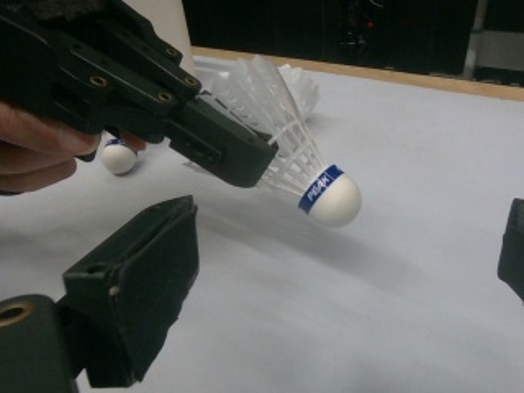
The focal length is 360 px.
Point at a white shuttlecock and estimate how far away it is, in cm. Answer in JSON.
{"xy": [251, 90], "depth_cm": 15.6}
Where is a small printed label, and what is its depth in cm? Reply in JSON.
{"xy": [333, 172], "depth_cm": 15.5}
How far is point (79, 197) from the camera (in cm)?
27.8
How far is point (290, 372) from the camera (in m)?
0.164
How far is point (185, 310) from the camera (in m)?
0.193
